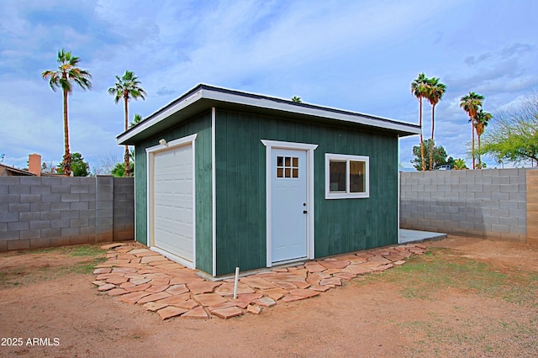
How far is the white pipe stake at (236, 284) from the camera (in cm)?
398.4
